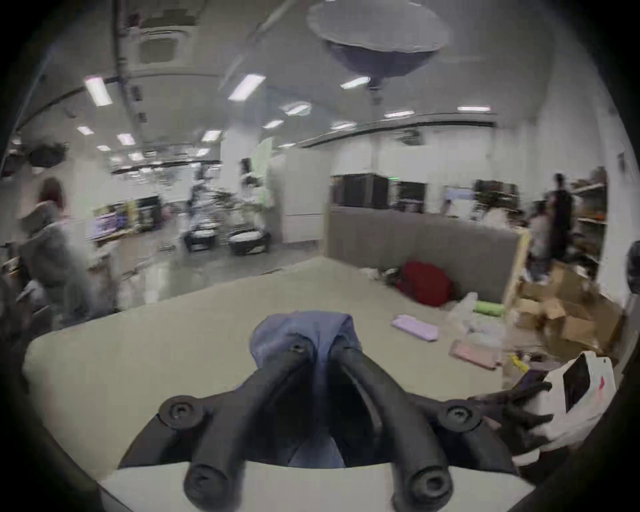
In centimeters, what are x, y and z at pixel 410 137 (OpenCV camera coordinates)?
(297.8, -393.9, 502.6)

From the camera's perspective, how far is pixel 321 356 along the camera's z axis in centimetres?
9.4

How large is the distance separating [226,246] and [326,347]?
384.2 centimetres

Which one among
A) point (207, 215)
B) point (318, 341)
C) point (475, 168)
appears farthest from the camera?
point (475, 168)

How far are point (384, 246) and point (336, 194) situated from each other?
4064 mm

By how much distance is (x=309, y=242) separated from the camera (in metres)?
3.648

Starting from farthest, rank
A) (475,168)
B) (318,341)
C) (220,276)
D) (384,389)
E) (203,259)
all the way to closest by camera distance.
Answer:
(475,168), (203,259), (220,276), (318,341), (384,389)

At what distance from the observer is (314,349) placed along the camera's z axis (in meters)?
0.096

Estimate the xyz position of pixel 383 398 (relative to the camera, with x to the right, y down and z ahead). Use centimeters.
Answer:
(2.4, 5.4, 5.7)

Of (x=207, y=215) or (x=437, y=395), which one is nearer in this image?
(x=437, y=395)

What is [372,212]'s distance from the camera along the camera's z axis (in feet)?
3.261

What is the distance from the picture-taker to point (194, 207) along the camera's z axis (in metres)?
2.898

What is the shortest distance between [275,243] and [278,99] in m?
5.489

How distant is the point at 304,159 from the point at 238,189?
1.279 meters

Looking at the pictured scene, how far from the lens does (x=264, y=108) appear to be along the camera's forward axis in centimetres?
502.1

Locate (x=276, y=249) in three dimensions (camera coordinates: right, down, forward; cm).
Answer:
(-82.7, -13.3, 346.6)

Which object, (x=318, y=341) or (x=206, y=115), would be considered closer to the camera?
(x=318, y=341)

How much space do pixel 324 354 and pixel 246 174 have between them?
3127 millimetres

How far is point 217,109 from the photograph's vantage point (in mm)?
4225

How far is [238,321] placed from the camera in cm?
61.7

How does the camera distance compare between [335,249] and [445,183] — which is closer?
[335,249]

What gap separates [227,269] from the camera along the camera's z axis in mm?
2419

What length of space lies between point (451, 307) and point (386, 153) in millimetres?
6557
